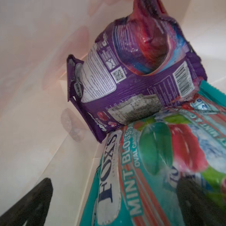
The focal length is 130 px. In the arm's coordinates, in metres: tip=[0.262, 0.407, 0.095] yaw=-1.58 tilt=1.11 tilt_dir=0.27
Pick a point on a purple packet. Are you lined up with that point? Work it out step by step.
Purple packet: pixel (140, 78)
Spot straight below the gripper: (119, 184)
Error right in the picture: about 0.033 m
Error up in the picture: about 0.078 m
Picture right, in the arm's axes = (cos(yaw), sin(yaw)) = (cos(-1.58), sin(-1.58)) = (-0.009, -1.000)
Picture up, in the arm's axes = (-sin(yaw), cos(yaw)) = (1.000, -0.009)
Move = error right * picture right + error up * picture up = 0.033 * (-0.009, -1.000) + 0.078 * (1.000, -0.009) = (0.078, -0.034) m
Goal = tip + move = (0.262, 0.407) + (0.078, -0.034) = (0.340, 0.373) m
Length of the move = sqrt(0.078^2 + (-0.034)^2) = 0.085 m
Lined up (within 0.02 m)? 0.085 >= 0.02, so no
